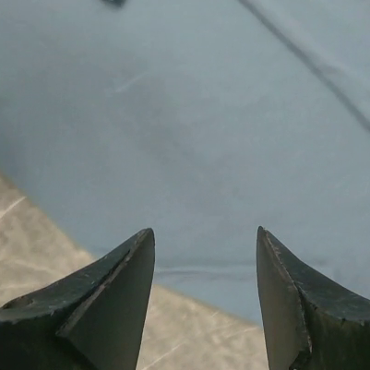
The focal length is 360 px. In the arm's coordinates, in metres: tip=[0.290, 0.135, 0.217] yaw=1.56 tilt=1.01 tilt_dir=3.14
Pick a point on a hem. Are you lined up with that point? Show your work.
Hem: at (211, 282)
Spot straight below the gripper: (215, 241)
Offset right in the image ~ -0.005 m
Offset up in the image ~ -0.039 m
Image right, in the arm's axes = (cos(yaw), sin(yaw)) = (cos(1.56), sin(1.56)) = (0.011, 1.000)
Image up, in the arm's axes = (-sin(yaw), cos(yaw)) = (-1.000, 0.011)
Move = offset right * image right + offset up * image up = -0.005 * (0.011, 1.000) + (-0.039) * (-1.000, 0.011) = (0.039, -0.005) m
New position = tip + move = (0.290, 0.135) + (0.039, -0.005) = (0.329, 0.130) m
Length of the move = sqrt(0.039**2 + (-0.005)**2) = 0.039 m
Lined up (within 0.02 m)? 0.039 >= 0.02, so no
